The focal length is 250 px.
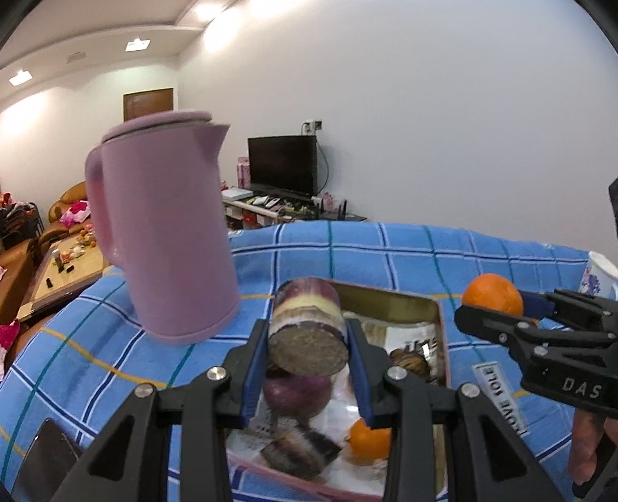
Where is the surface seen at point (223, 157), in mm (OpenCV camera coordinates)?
(-987, -1090, 2642)

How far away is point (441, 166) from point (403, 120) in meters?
0.347

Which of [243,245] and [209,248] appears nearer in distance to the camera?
[209,248]

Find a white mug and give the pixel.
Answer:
[601, 274]

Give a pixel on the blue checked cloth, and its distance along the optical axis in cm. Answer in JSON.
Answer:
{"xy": [396, 250], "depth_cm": 34.1}

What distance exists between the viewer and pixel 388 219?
1532 millimetres

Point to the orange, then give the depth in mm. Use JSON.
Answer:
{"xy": [492, 295], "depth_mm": 122}

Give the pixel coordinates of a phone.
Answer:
(45,462)

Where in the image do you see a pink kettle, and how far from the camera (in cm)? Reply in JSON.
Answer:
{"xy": [163, 233], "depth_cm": 19.1}

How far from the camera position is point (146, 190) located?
17.1cm

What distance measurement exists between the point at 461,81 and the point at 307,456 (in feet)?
5.078

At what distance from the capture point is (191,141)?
0.587ft

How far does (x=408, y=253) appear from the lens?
0.338m

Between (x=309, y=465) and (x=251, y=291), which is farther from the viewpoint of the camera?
(x=251, y=291)

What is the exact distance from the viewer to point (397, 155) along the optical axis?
1.351 m

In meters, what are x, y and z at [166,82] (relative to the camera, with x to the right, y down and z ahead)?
(-2.344, -2.850, 2.946)

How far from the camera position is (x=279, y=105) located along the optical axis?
1.832 m

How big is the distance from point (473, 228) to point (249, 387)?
144.5 cm

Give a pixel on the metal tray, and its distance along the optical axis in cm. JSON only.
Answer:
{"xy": [400, 301], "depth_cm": 24.7}

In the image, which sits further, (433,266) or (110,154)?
(433,266)

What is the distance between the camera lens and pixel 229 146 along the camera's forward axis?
2.490 m

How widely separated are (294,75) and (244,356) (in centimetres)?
210.9

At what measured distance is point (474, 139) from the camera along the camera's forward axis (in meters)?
1.005
